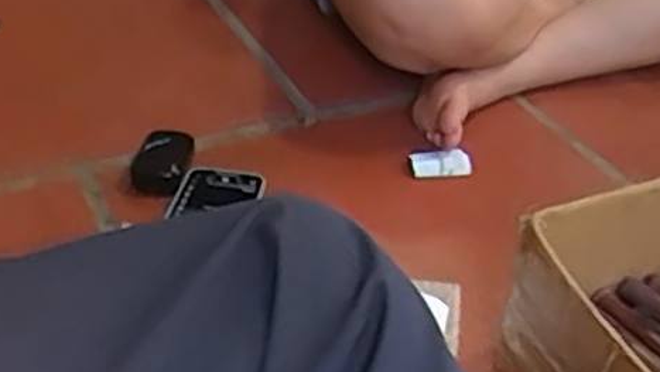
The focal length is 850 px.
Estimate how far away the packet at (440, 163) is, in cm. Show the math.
Endpoints: (409, 166), (471, 161)
Physical size ≈ 6.6 cm
Apparent size = √((471 − 409)² + (166 − 161)²) = 62 px
Depth = focal length × physical size ÷ apparent size = 850 × 6.6 ÷ 62 = 90.5 cm
